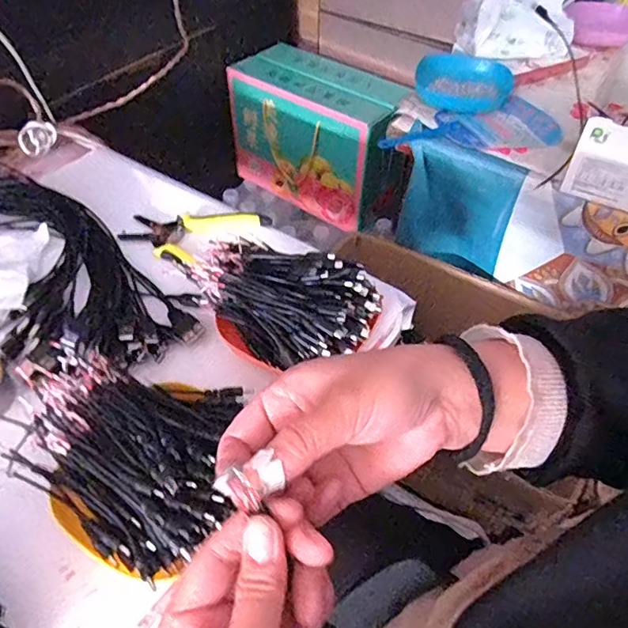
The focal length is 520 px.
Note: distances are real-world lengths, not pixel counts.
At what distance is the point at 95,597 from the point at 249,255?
29.6 centimetres

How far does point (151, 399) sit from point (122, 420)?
0.027 meters

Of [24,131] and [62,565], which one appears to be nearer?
[62,565]

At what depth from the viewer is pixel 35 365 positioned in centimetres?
44.7

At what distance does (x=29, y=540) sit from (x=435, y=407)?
309 mm

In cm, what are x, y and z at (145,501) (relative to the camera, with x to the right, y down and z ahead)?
(-11.0, 12.1, 33.9)

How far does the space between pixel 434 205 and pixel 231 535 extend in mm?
637

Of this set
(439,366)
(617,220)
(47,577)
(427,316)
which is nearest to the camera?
(439,366)

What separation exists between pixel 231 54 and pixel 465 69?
436 millimetres

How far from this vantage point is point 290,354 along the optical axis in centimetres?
44.3

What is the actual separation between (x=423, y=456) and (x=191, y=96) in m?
0.929

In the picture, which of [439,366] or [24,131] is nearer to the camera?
[439,366]

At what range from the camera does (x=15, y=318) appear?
50.6 cm

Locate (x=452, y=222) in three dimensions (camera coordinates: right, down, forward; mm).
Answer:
(205, -136, 777)

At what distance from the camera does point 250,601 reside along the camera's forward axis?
0.212 m

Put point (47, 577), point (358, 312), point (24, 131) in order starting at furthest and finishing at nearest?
point (24, 131)
point (358, 312)
point (47, 577)

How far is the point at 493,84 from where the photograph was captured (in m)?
0.763

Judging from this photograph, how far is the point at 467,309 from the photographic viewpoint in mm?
829

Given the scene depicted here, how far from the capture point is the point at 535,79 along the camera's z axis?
79.9 centimetres

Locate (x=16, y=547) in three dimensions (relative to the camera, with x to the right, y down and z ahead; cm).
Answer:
(-21.3, 16.7, 37.3)

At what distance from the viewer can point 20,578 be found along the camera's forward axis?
0.363 m

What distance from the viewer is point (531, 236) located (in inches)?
27.53

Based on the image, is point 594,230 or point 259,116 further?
point 259,116
